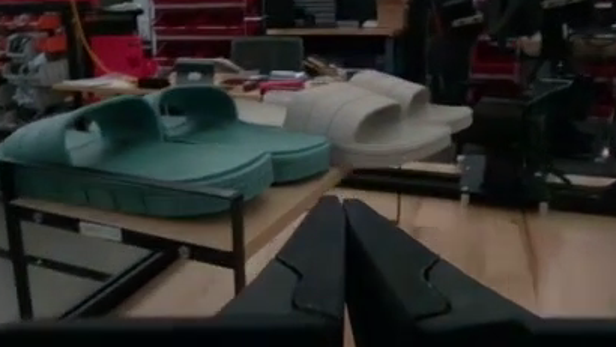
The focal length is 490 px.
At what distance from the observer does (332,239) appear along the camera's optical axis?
8.4 cm

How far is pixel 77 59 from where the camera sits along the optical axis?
297.9 cm

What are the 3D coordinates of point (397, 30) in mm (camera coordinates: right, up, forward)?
(864, 1387, 4663)

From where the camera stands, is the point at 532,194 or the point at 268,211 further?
the point at 532,194

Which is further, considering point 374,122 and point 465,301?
point 374,122

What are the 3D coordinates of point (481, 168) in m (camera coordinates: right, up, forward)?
(0.279, 0.008, 0.792)

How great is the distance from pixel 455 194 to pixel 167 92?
1.614 feet

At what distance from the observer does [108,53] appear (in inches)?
117.59

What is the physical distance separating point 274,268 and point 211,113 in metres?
0.448

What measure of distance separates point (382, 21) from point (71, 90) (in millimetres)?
3069

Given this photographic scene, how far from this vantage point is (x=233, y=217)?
279 millimetres

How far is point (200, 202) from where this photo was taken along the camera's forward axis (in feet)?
1.004

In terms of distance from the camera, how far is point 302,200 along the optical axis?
365mm

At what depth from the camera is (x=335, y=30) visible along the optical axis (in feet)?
16.325

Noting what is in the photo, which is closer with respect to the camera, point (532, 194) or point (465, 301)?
point (465, 301)

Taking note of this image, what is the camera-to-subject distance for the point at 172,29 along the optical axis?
5493 mm

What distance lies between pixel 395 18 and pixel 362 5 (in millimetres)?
627
